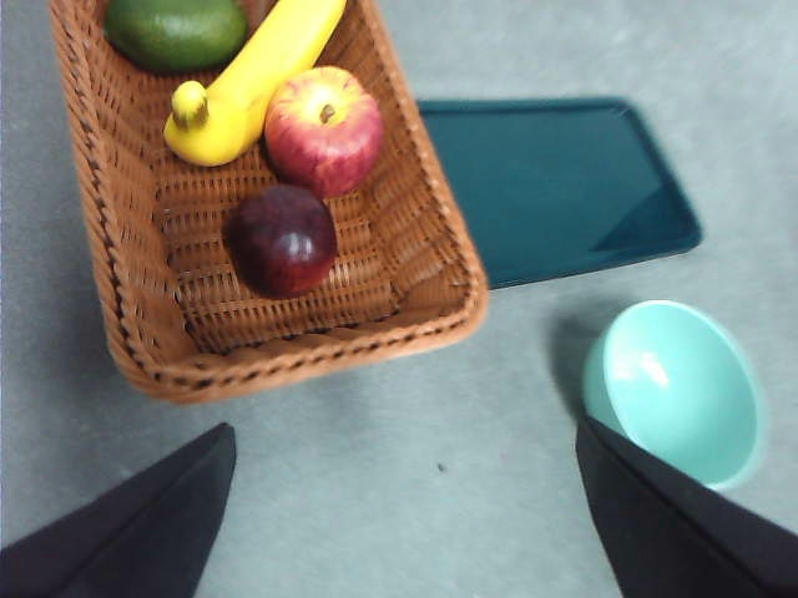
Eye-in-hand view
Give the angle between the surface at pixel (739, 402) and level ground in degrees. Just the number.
72

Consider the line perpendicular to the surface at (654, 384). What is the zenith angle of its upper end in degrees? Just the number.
1

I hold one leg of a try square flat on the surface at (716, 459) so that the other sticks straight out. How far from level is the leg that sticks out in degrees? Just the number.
26

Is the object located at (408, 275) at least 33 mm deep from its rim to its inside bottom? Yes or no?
yes

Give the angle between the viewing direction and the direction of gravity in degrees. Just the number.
30

